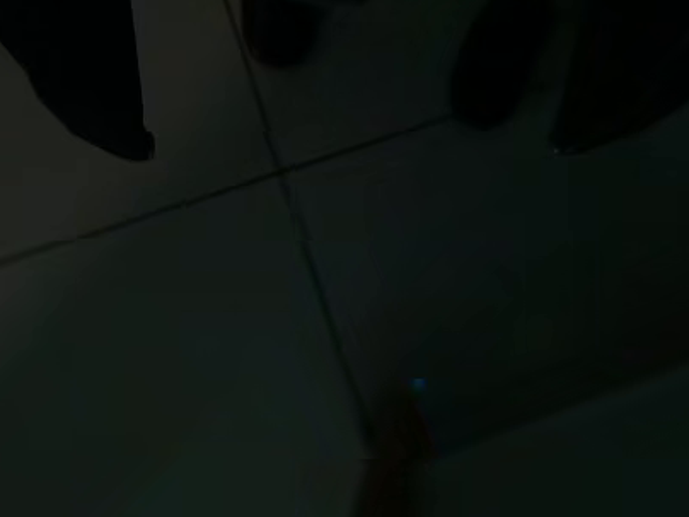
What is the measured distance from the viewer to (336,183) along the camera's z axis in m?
0.601

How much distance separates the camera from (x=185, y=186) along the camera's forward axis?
0.586 m

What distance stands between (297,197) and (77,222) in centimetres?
19.7

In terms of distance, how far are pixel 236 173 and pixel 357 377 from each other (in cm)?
21.7

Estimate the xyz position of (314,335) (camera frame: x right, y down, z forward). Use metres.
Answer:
(-0.028, 0.069, 0.616)

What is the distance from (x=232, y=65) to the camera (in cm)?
57.4

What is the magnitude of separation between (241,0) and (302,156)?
5.67 inches

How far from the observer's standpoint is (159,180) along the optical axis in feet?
1.912

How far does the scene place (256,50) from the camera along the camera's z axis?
57.1 centimetres

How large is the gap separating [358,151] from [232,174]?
11.4cm

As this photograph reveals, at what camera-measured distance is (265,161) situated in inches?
23.26

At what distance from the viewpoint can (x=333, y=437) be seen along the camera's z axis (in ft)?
2.069

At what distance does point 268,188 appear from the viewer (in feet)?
1.948

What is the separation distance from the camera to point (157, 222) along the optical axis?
1.925ft

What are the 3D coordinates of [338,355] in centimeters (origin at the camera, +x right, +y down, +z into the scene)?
(-0.6, 8.8, 62.1)

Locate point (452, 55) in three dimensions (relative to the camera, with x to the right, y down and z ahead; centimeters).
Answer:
(9.5, -18.0, 59.8)
